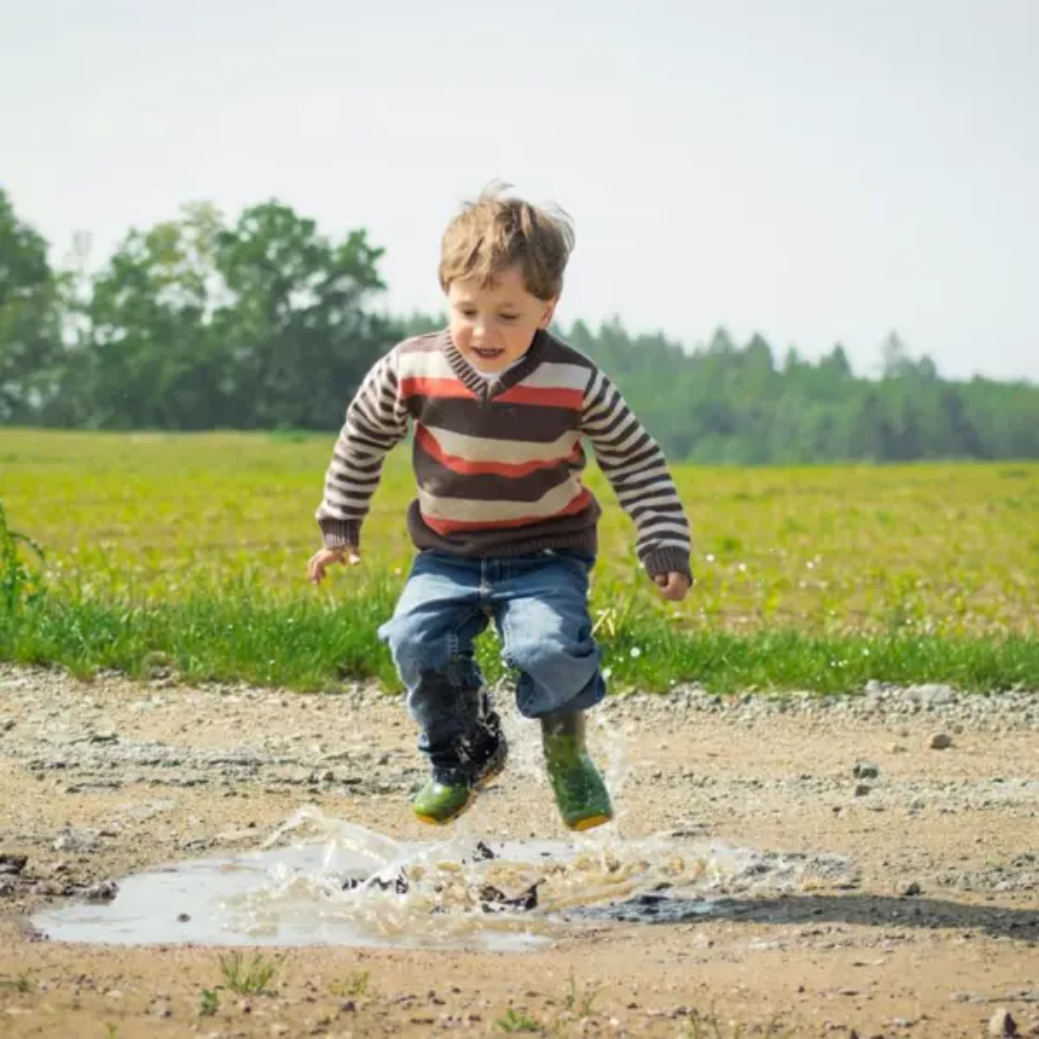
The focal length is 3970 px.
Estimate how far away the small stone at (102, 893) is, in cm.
939.5
